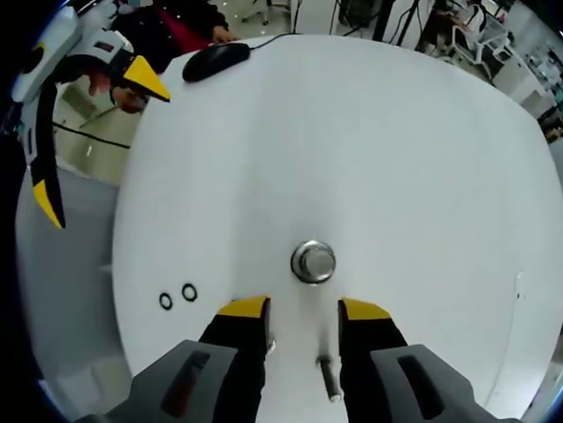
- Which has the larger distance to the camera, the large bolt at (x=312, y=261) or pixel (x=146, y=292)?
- pixel (x=146, y=292)
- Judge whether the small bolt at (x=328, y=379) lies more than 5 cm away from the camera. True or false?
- true
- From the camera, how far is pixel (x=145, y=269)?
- around 18 cm
